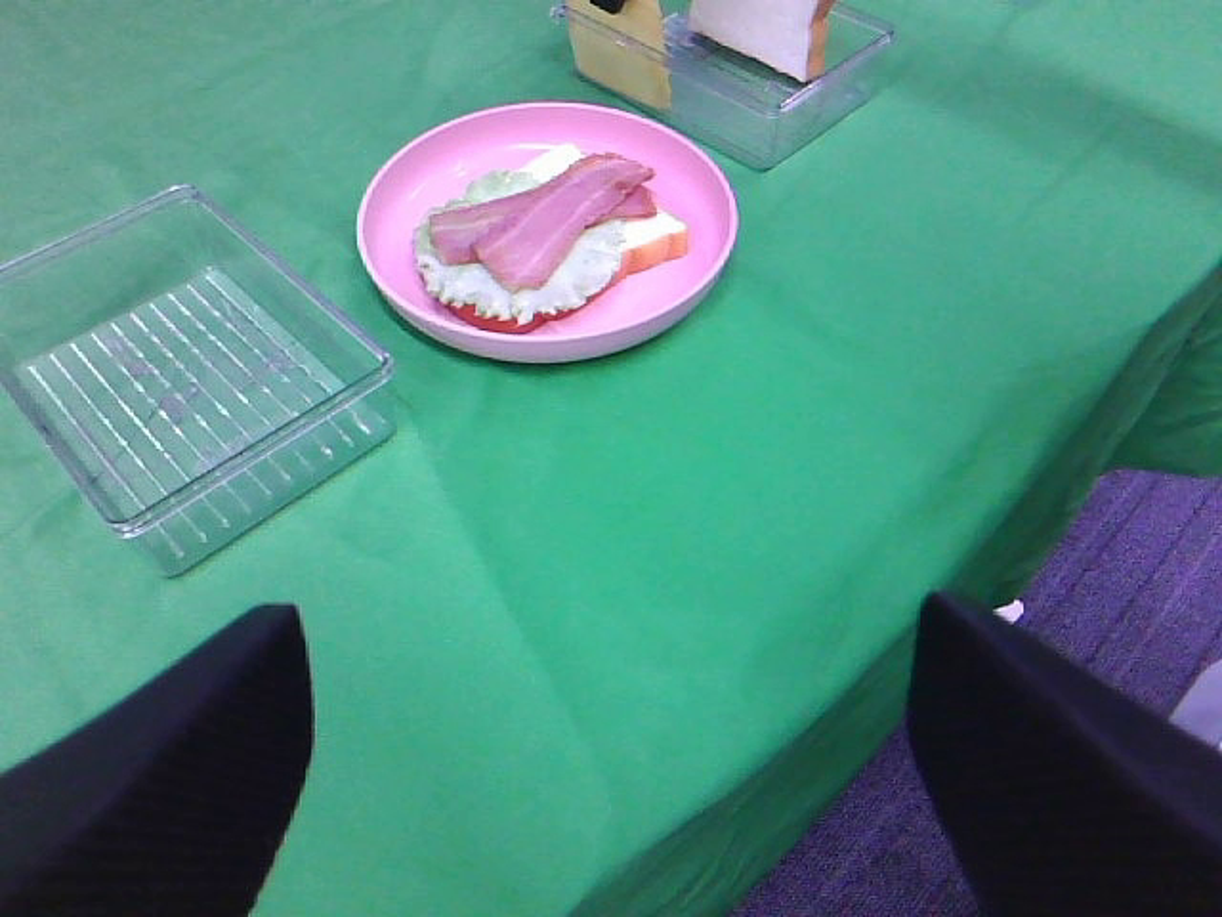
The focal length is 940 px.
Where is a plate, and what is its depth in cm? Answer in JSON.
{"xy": [447, 157], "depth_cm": 57.6}
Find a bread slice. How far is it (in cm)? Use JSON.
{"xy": [783, 33], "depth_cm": 65.1}
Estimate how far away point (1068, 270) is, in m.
0.540
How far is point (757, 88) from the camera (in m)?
0.664
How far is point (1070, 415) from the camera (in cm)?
47.8
